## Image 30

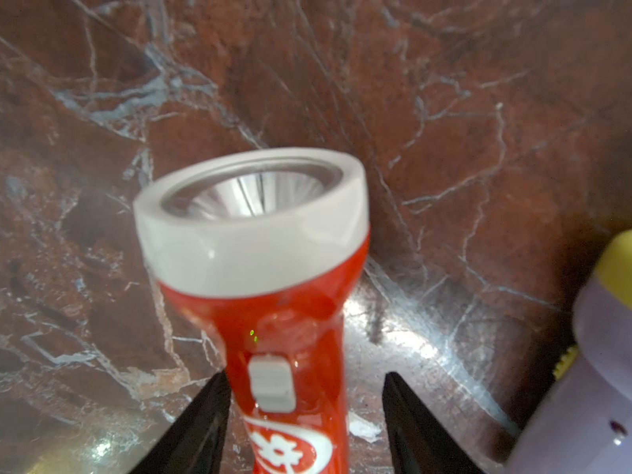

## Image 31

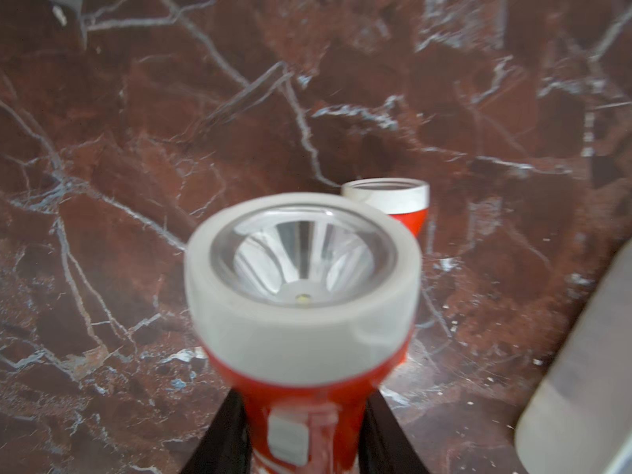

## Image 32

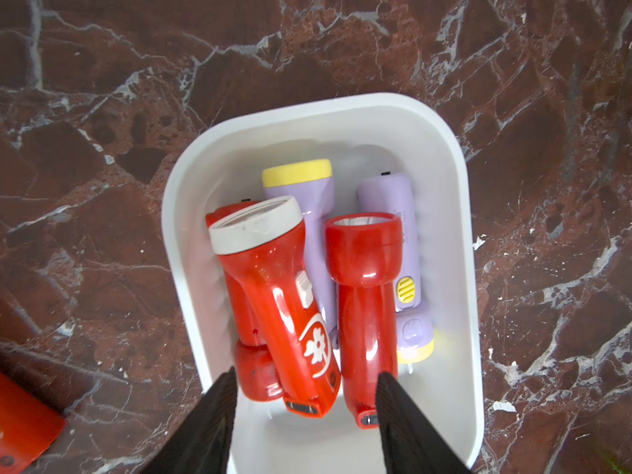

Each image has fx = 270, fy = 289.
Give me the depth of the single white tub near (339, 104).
13 cm
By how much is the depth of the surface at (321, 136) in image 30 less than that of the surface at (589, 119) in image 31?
11 cm
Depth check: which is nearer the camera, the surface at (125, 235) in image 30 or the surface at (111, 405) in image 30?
the surface at (125, 235) in image 30
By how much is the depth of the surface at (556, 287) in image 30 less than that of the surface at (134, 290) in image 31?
8 cm
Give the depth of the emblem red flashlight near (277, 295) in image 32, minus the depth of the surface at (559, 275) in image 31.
-8 cm
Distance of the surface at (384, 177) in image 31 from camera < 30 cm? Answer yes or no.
yes
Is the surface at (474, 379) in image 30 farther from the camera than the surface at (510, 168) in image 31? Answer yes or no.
no
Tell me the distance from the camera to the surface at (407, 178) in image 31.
18 cm
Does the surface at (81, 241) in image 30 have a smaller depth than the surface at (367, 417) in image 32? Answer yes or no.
yes
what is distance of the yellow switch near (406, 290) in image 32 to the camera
18 cm
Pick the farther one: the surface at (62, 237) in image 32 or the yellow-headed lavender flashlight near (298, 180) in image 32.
the surface at (62, 237) in image 32
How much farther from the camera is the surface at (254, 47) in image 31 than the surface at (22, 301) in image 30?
5 cm
